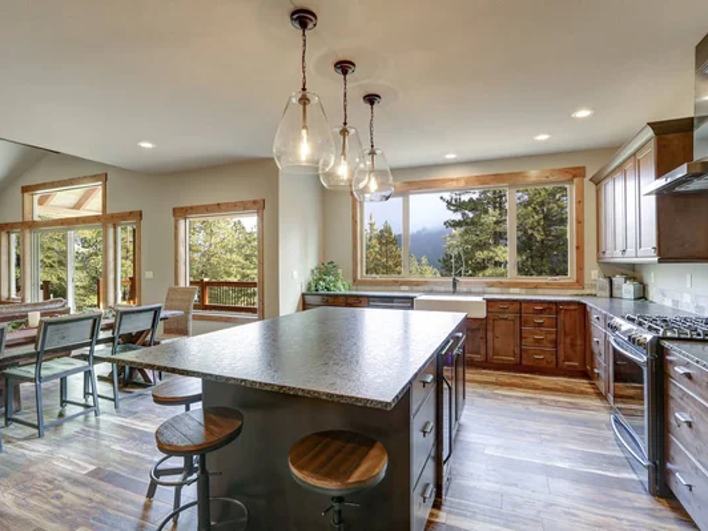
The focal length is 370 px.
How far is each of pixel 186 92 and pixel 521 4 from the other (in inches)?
98.9

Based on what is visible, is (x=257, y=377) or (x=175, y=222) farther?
(x=175, y=222)

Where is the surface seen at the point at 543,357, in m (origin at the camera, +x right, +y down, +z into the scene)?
(2.20, 1.06, 4.23)

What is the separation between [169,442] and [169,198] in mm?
5133

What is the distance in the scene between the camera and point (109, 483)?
2.21 metres

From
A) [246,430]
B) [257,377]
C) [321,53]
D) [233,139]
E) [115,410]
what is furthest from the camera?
[233,139]

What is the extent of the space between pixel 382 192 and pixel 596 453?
2383mm

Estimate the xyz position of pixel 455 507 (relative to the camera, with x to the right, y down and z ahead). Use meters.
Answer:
(0.56, 1.33, 2.01)

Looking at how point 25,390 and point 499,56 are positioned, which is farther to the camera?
point 25,390

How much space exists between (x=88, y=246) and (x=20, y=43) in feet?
17.3

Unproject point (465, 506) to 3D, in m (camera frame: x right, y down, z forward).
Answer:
(0.61, 1.33, 2.02)

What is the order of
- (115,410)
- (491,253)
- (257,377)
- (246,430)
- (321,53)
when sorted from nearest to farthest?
1. (257,377)
2. (246,430)
3. (321,53)
4. (115,410)
5. (491,253)

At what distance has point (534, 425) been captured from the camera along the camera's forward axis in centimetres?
297

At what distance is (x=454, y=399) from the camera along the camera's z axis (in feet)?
7.96

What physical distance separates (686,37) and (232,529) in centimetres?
374

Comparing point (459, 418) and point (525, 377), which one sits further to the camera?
point (525, 377)

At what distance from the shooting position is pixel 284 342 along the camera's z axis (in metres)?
1.97

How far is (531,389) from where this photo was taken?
3.82 metres

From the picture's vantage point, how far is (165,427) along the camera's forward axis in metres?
1.53

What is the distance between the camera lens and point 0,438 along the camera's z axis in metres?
2.63

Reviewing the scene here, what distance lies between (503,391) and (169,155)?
4.91 m

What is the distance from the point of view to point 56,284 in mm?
6987

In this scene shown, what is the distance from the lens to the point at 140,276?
597cm
